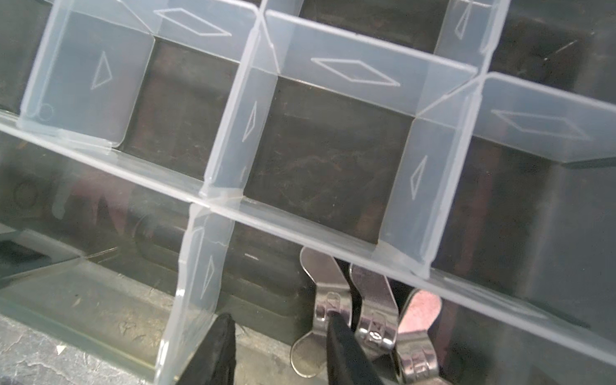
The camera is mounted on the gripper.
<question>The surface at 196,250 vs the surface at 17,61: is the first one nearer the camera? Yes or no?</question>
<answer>Yes.</answer>
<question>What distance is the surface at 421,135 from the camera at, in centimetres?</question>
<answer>12.7 cm.</answer>
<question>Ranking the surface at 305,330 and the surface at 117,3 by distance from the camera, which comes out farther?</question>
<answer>The surface at 305,330.</answer>
